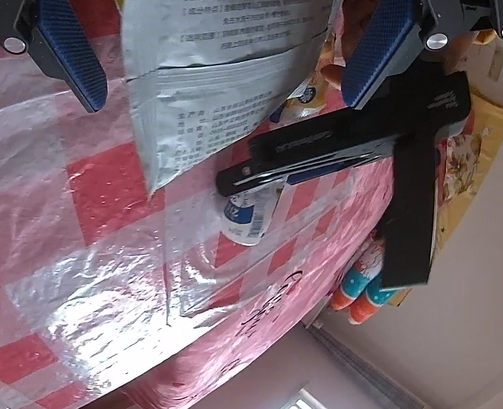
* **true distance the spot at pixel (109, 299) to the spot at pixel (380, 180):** 1322 mm.
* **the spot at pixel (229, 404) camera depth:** 2178 mm.
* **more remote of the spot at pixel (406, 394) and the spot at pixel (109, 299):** The spot at pixel (406, 394).
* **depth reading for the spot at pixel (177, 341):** 337 mm.
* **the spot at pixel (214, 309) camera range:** 361 mm.
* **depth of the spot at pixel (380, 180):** 1306 mm.
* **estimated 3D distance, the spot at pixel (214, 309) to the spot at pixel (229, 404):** 2407 mm.
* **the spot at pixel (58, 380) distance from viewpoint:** 201 mm.
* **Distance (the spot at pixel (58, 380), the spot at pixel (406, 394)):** 3389 mm.
